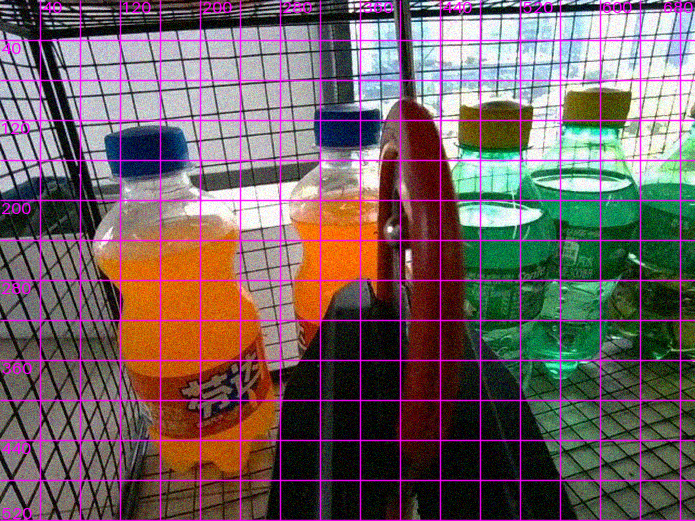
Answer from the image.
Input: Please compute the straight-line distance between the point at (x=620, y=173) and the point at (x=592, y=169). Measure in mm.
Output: approx. 14 mm
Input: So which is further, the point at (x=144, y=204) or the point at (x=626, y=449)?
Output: the point at (x=626, y=449)
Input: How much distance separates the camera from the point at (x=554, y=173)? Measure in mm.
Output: approx. 238 mm
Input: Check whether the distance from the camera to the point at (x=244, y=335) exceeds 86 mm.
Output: yes
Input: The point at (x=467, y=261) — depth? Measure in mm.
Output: approx. 197 mm
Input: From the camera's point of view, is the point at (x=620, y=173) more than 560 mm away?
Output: no
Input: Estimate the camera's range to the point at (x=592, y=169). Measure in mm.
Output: approx. 227 mm
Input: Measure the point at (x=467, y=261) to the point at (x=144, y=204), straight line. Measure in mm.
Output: approx. 143 mm
